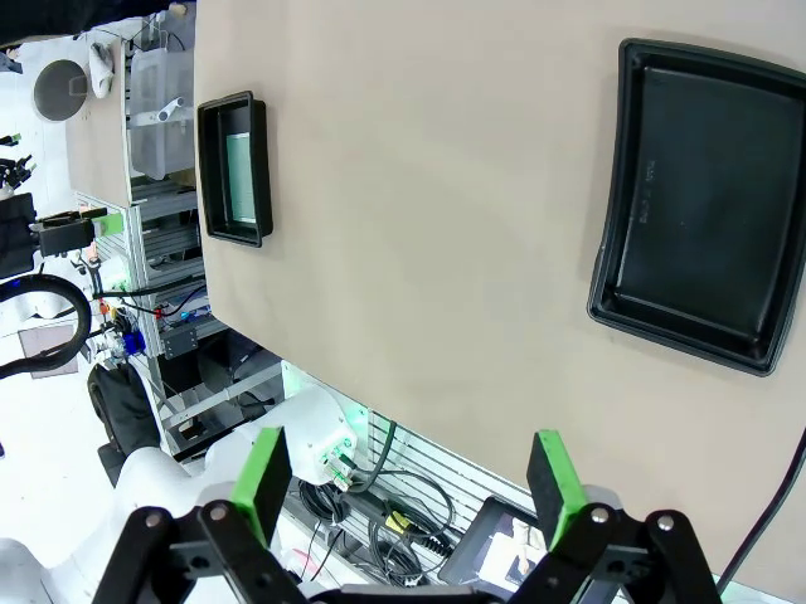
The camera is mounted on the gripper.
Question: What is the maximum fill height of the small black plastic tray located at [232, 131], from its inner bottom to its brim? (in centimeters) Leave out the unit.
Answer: 2.8

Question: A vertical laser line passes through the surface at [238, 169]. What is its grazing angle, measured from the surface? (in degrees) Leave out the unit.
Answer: 90

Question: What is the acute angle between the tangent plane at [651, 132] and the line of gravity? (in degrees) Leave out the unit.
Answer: 87

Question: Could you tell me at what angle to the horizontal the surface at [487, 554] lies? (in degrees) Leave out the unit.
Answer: 57

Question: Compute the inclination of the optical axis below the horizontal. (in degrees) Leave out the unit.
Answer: 47

